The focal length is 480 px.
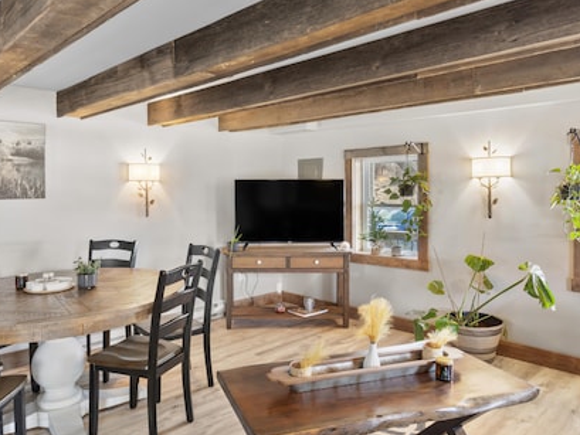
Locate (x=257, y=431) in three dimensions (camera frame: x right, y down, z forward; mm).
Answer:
(-127, 803, 1875)

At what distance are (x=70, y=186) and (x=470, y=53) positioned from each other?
3349mm

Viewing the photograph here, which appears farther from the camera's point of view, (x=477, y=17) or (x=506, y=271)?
(x=506, y=271)

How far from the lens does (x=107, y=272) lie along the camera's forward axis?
3.60m

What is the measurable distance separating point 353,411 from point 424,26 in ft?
6.14

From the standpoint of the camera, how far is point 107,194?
4.36 metres

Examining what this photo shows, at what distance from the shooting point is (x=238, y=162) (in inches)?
216

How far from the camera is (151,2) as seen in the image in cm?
201

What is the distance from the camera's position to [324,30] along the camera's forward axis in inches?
71.5

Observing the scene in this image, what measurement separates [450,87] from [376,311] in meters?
1.82

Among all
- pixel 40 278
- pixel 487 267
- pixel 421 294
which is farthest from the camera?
pixel 421 294

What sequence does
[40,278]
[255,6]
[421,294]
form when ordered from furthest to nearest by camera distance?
[421,294] → [40,278] → [255,6]

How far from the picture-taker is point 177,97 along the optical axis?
13.7 feet

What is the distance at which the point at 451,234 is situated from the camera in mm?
4586

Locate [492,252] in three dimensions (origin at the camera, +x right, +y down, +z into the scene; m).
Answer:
(1.75, 0.30, 4.32)

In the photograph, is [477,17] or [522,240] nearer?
[477,17]

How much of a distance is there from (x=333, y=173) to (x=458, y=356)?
10.1 ft

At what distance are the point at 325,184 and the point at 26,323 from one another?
3361 mm

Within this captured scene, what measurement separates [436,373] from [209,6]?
200 cm

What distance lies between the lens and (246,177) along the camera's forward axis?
555cm

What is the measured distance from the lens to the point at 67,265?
408 cm

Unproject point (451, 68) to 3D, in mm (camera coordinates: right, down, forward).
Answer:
(866, -804, 2598)

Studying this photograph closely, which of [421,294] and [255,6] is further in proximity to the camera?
[421,294]
